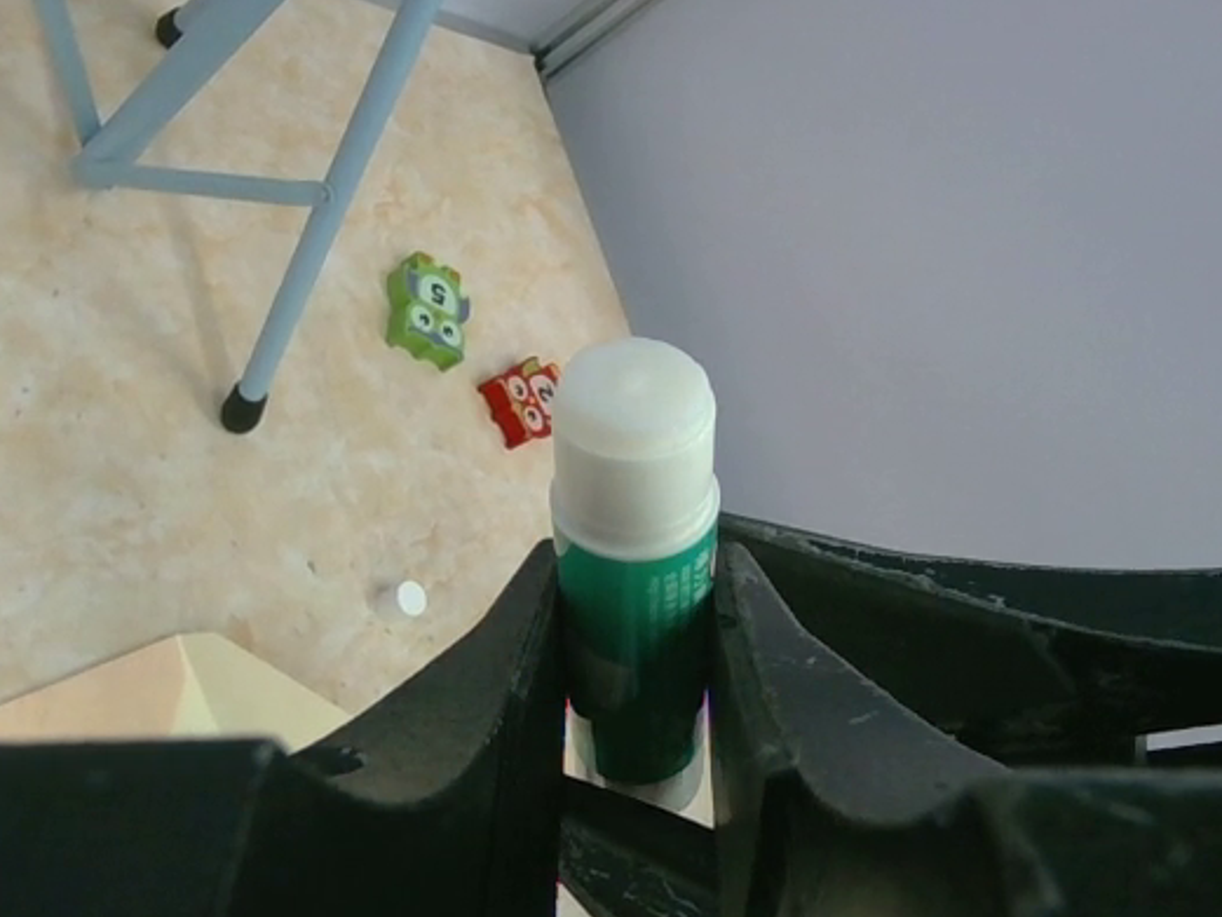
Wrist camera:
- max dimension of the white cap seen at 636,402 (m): 0.024
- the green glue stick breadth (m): 0.018
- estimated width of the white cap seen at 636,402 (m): 0.016
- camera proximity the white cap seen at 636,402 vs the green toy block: white cap
